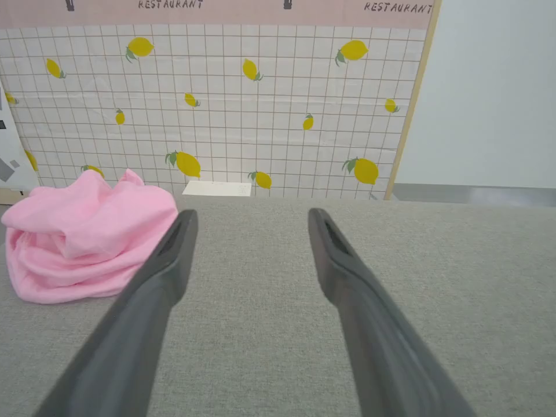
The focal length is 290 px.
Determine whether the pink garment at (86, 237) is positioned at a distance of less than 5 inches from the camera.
No.
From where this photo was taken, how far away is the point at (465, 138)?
About 42.7 inches.
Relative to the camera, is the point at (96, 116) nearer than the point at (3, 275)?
No.
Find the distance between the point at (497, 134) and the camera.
About 42.6 inches.
